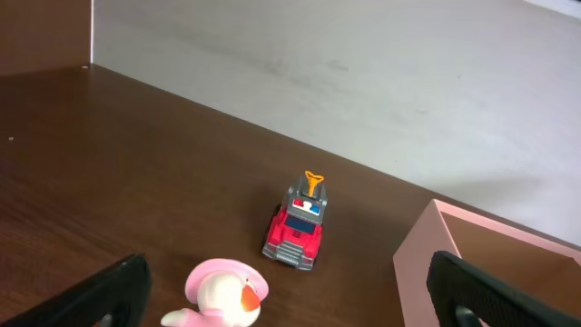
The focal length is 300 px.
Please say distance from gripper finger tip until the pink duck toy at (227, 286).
147mm
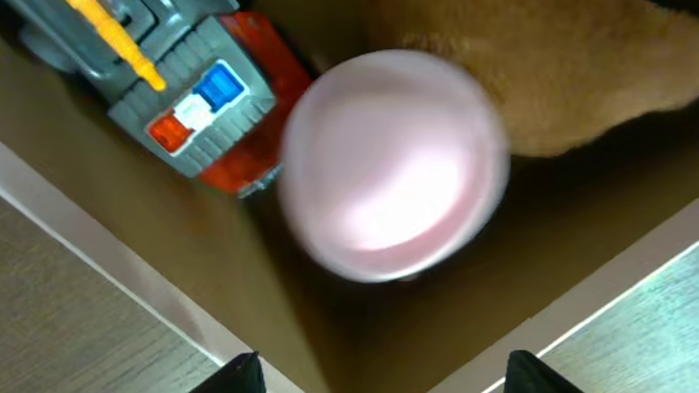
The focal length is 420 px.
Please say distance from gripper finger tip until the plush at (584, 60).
97mm
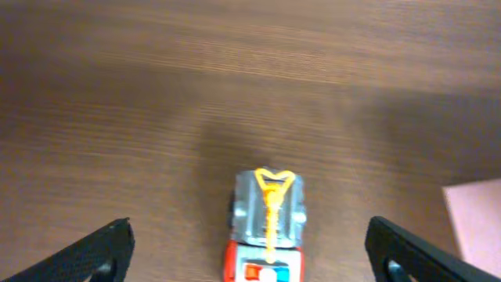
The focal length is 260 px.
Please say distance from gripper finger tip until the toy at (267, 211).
72mm
